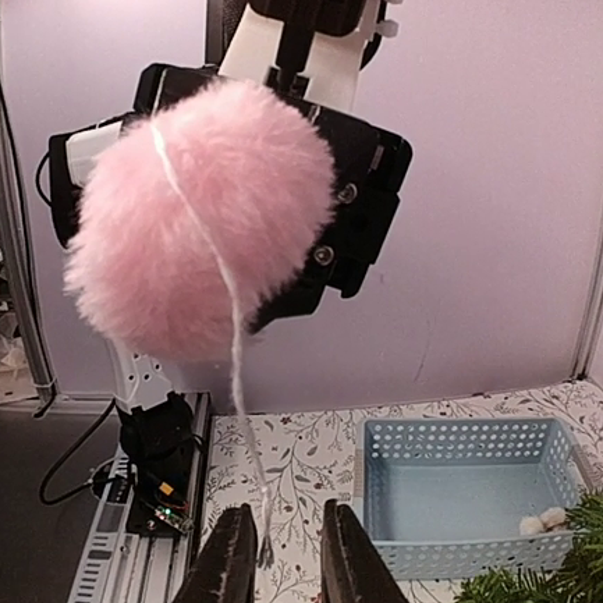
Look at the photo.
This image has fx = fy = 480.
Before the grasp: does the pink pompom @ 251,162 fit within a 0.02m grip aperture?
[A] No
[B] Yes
[A] No
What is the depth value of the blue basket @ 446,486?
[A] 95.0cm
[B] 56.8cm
[B] 56.8cm
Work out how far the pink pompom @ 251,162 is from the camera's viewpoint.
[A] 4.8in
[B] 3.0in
[B] 3.0in
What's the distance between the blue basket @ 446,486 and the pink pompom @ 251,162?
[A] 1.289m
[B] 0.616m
[B] 0.616m
